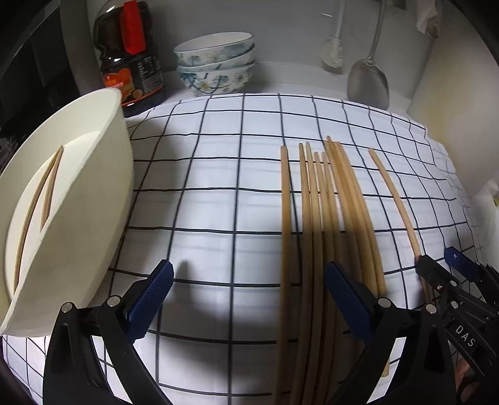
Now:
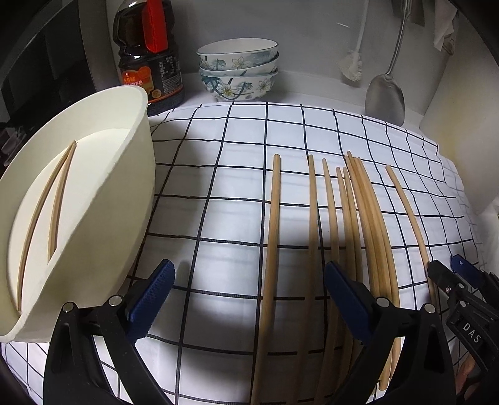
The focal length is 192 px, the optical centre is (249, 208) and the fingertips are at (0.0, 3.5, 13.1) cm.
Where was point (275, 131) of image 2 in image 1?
[251, 121]
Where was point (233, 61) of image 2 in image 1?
[207, 56]
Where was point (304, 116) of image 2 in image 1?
[281, 105]
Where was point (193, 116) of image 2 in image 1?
[172, 112]
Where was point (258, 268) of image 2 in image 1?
[230, 255]
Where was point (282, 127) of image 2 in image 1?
[258, 116]
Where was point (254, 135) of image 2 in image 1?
[230, 127]
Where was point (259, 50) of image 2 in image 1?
[232, 43]
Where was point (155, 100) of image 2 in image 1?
[136, 100]
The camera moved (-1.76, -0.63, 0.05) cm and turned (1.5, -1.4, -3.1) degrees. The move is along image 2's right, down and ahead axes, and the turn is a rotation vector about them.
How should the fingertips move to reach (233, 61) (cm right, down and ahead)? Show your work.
Match in image 1: (207, 56)
Lens distortion: too large to triangulate
Depth by eye ≈ 18.3 cm
Right of the camera ≈ -2.0 cm
Down from the camera ≈ -18.1 cm
From the fingertips = (right, down, depth) − fingertips = (-2.0, -18.1, 18.3) − (0.0, 3.5, 13.1) = (-2.0, -21.6, 5.2) cm
Between the fingers? no
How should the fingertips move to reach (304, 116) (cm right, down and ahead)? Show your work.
Match in image 1: (281, 105)
Lens distortion: too large to triangulate
Depth by eye ≈ 22.1 cm
Right of the camera ≈ 7.1 cm
Down from the camera ≈ -11.9 cm
From the fingertips = (right, down, depth) − fingertips = (7.1, -11.9, 22.1) − (0.0, 3.5, 13.1) = (7.1, -15.4, 9.0) cm
Between the fingers? no
